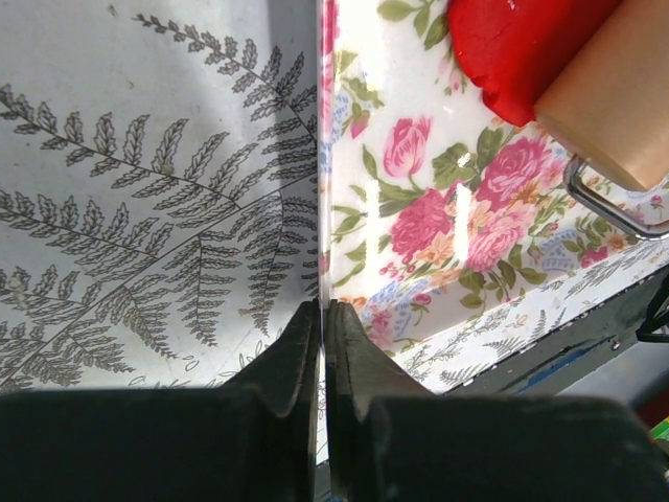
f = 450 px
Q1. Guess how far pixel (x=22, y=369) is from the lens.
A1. Roughly 116mm.

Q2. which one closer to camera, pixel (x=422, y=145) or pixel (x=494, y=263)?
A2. Pixel (x=422, y=145).

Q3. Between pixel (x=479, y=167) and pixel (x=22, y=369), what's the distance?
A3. Roughly 147mm.

